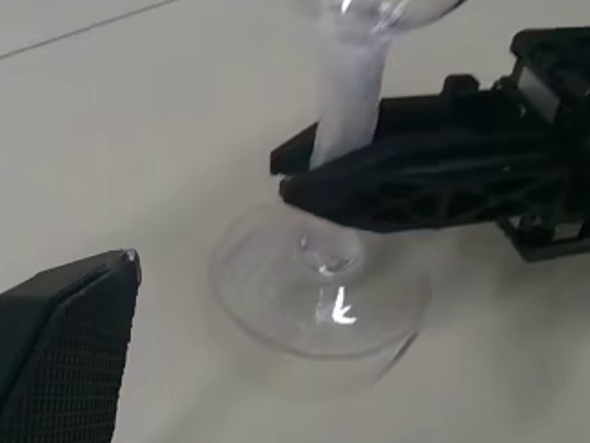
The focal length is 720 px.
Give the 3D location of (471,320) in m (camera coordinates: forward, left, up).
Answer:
(0.243, -0.060, -0.034)

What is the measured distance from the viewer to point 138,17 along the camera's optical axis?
397 mm

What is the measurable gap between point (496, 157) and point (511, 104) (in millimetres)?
27

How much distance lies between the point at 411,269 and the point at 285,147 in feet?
0.25

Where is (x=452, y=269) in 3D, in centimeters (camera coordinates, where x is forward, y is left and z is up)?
(26.0, -5.7, -1.8)

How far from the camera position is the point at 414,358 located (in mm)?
230

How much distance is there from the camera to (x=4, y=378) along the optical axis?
6.7cm

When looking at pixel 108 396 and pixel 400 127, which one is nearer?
pixel 108 396

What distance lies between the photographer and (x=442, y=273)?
0.845 ft

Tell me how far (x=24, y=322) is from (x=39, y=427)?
1.1 cm

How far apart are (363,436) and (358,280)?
0.194ft

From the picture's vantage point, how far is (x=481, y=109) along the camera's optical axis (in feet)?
0.69

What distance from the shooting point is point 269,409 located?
212mm

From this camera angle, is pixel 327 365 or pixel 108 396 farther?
pixel 327 365

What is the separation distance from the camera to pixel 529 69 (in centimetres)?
20.8

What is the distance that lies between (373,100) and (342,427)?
95 mm

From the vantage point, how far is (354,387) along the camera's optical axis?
0.22 meters

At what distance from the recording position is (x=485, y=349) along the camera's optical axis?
0.769ft

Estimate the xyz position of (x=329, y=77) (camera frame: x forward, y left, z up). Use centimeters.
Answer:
(17.7, -0.9, 3.6)

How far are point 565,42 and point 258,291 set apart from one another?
125 millimetres
